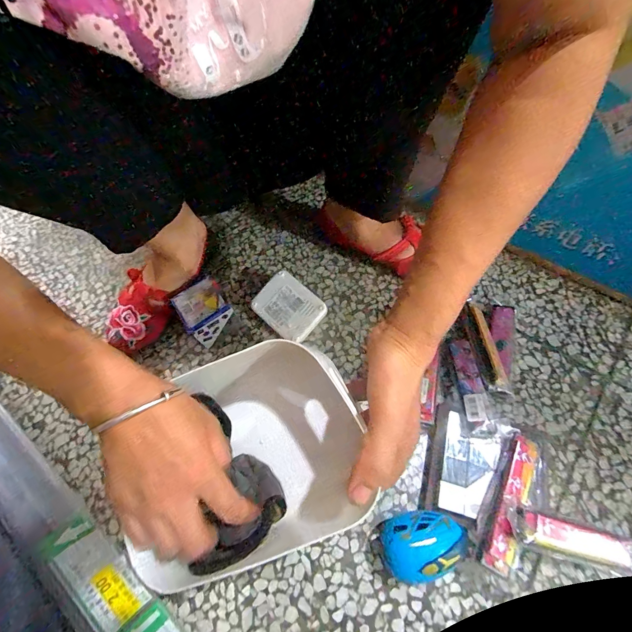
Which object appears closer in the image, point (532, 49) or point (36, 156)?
point (532, 49)

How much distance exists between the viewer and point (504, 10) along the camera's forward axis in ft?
0.587

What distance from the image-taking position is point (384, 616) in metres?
0.316

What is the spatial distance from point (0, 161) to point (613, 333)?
705 mm

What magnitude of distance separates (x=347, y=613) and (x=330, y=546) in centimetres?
5.5

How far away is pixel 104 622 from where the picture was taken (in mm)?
240

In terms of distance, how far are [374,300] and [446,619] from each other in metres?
0.358

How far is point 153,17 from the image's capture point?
148 millimetres

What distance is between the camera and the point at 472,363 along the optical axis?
399 millimetres

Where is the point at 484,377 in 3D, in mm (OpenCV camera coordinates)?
(195, 70, 384)

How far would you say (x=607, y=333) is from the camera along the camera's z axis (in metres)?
0.446

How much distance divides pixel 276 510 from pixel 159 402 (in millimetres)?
136

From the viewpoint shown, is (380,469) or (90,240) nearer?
(380,469)

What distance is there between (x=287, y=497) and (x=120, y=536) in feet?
0.495

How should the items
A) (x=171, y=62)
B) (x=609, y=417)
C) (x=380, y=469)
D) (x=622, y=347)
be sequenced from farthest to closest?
(x=622, y=347) → (x=609, y=417) → (x=380, y=469) → (x=171, y=62)

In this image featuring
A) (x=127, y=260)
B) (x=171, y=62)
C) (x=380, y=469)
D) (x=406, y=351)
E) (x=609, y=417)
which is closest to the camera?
(x=171, y=62)

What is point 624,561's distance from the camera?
31.6 cm

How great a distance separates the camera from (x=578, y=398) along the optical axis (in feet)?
1.334

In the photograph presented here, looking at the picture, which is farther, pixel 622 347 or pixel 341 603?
pixel 622 347

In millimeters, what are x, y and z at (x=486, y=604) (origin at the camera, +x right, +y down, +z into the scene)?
(163, 275, 317)

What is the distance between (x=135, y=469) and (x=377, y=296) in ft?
1.200

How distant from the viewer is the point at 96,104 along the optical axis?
1.113 ft

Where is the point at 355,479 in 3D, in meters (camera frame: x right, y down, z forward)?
(0.024, 0.102, 0.208)
